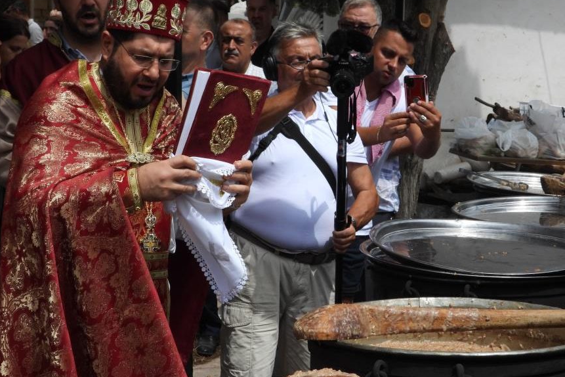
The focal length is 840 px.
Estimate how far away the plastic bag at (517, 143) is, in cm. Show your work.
Endpoints: (496, 142), (538, 142)
Physical size ≈ 34.7 cm
Size in pixels = 538 - 496 = 42 px
Distance from the camera = focal length × physical size / size in pixels = 840 × 34.7 / 42 = 694.0 cm
